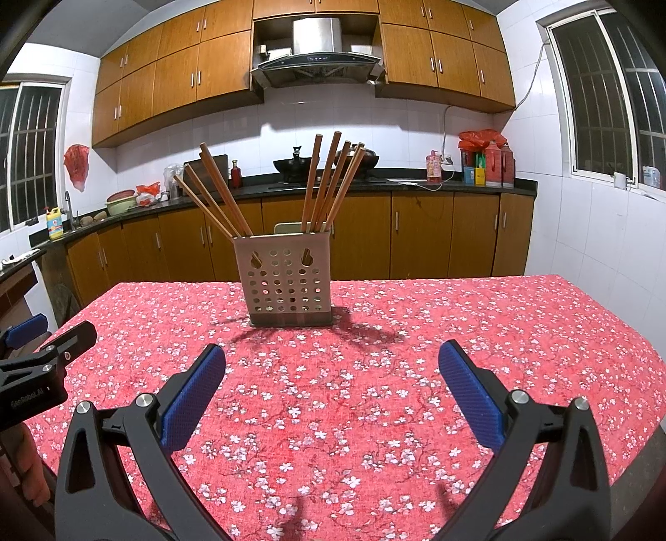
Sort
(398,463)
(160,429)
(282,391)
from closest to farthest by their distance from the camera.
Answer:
1. (160,429)
2. (398,463)
3. (282,391)

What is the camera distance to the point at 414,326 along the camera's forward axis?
14.44 inches

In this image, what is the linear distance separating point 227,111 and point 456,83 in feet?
5.886

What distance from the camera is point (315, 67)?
1320mm

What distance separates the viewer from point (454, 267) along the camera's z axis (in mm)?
1614

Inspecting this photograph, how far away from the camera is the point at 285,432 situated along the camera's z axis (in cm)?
20.6

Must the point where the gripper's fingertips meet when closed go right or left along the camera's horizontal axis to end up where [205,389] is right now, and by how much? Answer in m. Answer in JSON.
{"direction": "left", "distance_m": 0.051}

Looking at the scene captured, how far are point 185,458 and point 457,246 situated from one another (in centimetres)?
172.8

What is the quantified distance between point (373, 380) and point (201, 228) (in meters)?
1.522

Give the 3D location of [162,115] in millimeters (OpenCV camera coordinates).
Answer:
(-1303, -1187, 1384)

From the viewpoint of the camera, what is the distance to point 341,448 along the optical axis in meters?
0.189

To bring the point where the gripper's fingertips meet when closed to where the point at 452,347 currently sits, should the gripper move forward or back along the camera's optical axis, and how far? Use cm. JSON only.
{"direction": "back", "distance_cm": 3.4}

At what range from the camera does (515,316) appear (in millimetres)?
361

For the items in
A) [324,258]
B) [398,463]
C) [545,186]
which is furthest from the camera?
[545,186]

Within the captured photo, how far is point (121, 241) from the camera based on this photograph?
1.407 m

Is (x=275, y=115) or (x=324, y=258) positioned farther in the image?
(x=275, y=115)

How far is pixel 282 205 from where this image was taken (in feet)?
4.715

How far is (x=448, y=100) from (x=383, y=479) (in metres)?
2.285

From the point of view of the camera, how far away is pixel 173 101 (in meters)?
1.302

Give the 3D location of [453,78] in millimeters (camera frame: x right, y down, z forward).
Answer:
(876, -1384, 1311)

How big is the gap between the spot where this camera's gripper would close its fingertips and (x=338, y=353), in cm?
20.3

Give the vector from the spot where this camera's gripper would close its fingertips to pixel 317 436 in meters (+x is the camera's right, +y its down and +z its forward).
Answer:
(-0.015, 0.118, 0.073)

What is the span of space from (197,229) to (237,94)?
98.5cm

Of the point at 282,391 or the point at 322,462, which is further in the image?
the point at 282,391

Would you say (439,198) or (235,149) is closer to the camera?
(439,198)

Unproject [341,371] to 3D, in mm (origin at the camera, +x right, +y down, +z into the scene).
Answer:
(11, 119, 287)

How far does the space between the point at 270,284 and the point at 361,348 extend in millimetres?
153
